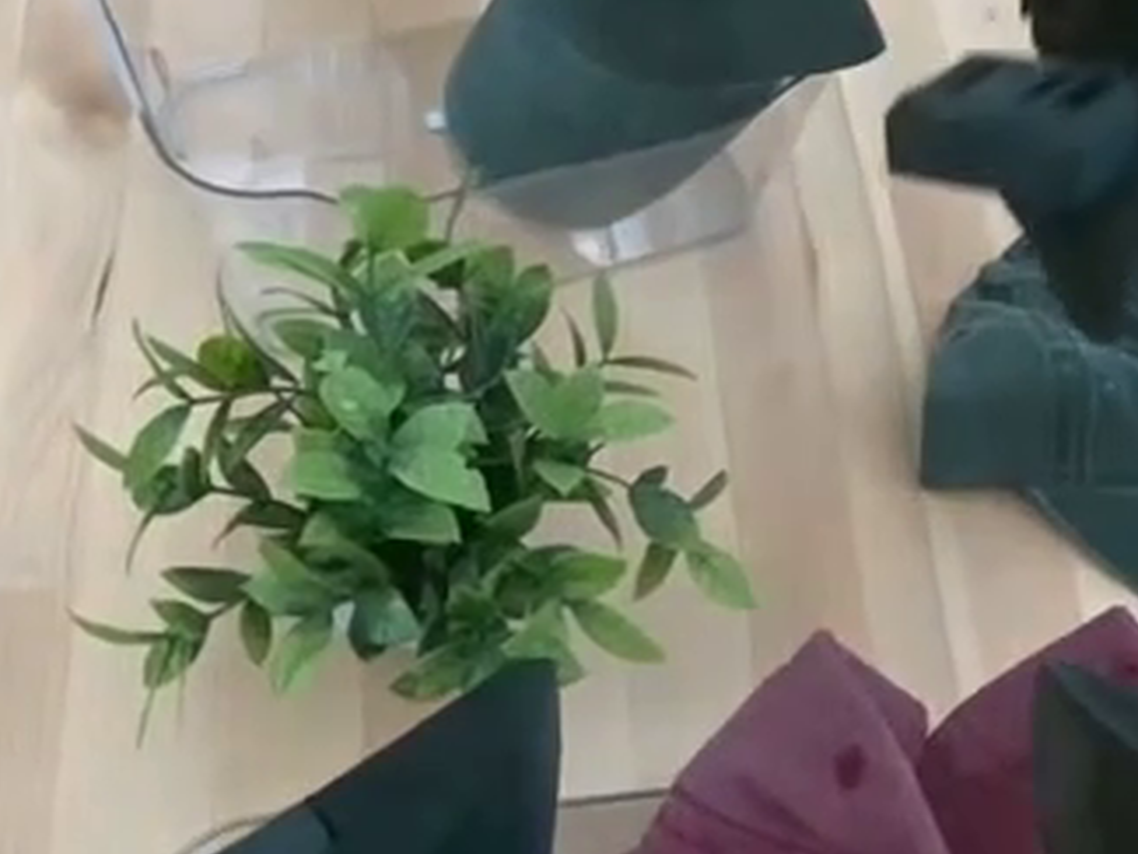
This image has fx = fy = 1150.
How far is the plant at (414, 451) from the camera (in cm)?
29.7
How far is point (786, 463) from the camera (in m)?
0.467
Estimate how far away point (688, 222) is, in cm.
50.3
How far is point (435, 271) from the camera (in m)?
0.308
